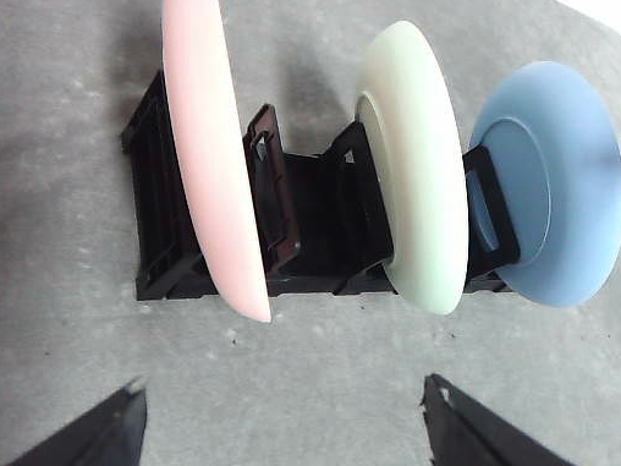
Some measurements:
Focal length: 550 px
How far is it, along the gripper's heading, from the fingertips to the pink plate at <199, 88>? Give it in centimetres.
13.0 centimetres
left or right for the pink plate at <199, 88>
Left
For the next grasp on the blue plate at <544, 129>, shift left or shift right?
Right
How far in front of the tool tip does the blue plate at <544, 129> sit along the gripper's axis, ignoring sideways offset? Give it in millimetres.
303 millimetres
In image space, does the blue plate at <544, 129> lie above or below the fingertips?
Above
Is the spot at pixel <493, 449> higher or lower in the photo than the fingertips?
Lower
